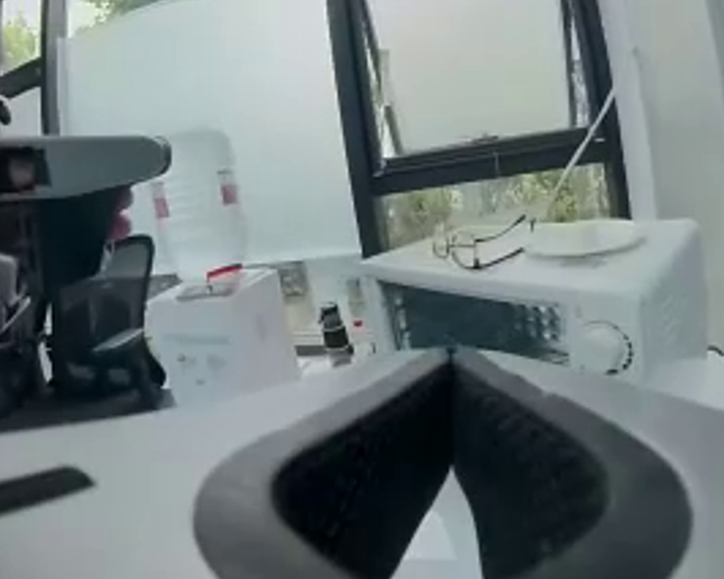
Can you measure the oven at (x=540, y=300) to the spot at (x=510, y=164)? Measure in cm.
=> 106.5 cm
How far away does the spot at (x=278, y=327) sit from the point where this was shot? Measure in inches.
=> 52.6 in
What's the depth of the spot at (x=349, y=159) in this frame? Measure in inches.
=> 55.7 in
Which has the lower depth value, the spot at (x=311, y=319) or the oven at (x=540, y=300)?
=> the oven at (x=540, y=300)
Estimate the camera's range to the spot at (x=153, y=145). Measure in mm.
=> 231 mm
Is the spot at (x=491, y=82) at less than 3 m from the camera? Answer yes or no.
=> yes
